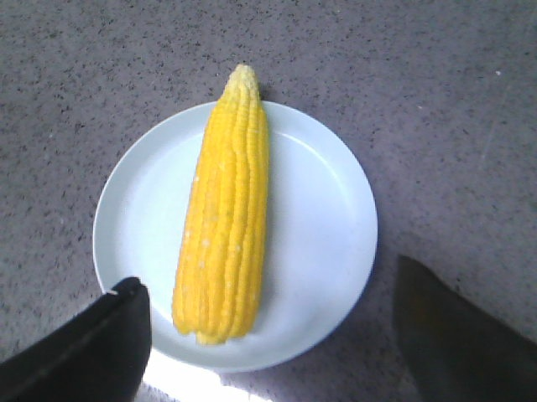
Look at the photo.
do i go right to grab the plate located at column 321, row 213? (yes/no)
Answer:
Yes
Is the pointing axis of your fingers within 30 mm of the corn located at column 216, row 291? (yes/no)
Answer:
No
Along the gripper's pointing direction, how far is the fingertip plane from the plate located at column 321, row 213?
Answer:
Around 16.3 cm
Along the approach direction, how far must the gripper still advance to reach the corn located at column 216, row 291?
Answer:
Around 9.6 cm
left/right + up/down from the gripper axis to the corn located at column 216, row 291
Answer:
Left by 3.1 cm and down by 6.1 cm
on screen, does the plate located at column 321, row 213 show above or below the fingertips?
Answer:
Above
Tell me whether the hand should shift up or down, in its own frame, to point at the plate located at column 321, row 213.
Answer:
Down
